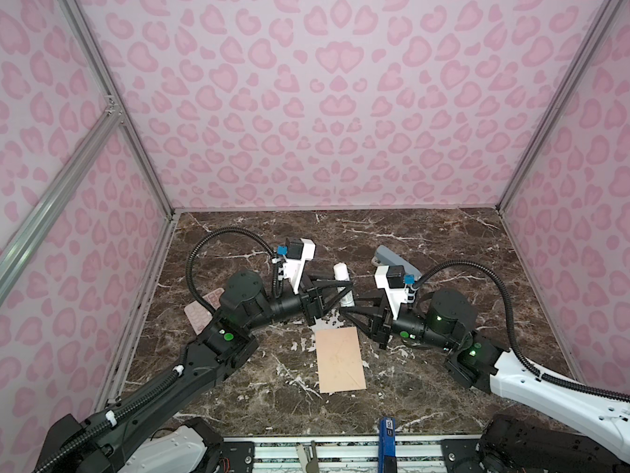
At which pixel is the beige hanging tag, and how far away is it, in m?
(309, 462), 0.726 m
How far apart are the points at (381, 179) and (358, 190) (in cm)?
8.7
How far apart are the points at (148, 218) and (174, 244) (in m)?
0.123
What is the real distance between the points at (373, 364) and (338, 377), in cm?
9.4
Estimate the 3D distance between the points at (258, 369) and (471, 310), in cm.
55.7
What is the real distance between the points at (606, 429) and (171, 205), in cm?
125.3
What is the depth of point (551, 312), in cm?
102.2
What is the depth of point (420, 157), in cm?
112.1
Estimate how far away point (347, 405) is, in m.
0.825
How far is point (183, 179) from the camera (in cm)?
117.4
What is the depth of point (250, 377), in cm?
86.9
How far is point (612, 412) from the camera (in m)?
0.446
